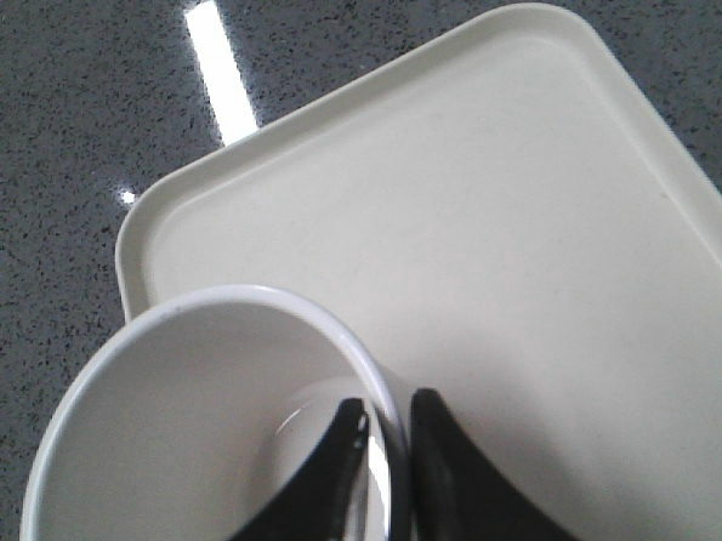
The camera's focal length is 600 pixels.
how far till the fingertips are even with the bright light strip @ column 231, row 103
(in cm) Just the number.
20.6
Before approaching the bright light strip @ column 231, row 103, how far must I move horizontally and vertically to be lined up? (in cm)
left 8.0, up 4.7
